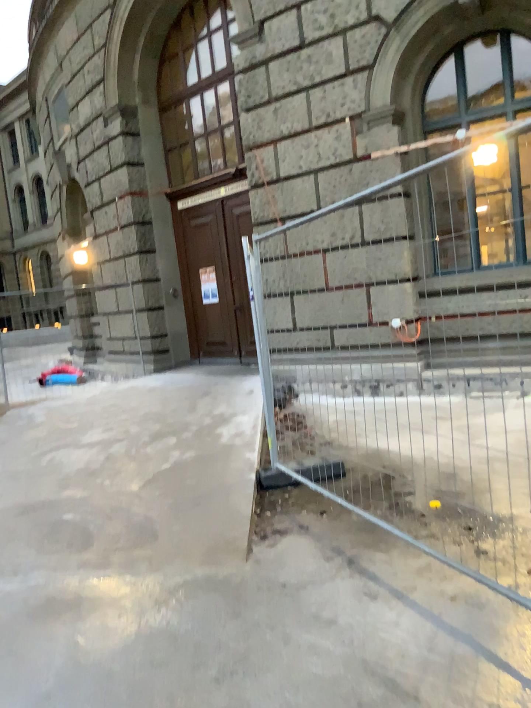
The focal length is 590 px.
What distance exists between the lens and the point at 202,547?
353 centimetres

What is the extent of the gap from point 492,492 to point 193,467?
2.97m

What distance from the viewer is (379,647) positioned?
93.3 inches

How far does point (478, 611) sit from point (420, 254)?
1.60 metres

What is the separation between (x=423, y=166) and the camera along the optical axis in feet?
8.32

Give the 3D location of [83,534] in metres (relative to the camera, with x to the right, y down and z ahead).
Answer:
(-1.20, 1.25, 3.90)

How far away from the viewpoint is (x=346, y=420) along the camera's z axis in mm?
3543

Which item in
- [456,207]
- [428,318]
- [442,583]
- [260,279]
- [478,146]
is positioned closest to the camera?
[478,146]

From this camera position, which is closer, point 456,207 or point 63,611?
point 456,207

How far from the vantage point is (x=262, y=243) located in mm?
4246

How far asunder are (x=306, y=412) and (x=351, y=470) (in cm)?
58

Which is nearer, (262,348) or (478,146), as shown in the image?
(478,146)

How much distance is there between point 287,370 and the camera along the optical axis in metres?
4.24

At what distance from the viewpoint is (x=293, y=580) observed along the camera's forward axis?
302cm

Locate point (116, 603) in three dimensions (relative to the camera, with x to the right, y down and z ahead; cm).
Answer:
(-75, 129, 296)

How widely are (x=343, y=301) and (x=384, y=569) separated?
148cm

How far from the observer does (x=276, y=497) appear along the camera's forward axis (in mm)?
4379

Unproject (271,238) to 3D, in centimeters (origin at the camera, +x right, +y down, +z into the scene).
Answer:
(5, -77, 414)

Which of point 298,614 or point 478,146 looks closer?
point 478,146

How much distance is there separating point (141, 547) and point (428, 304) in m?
2.28

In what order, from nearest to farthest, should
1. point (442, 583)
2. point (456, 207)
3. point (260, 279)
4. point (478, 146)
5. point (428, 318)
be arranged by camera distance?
point (478, 146), point (456, 207), point (428, 318), point (442, 583), point (260, 279)

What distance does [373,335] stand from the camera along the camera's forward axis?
3135mm

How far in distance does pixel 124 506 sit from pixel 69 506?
46 cm
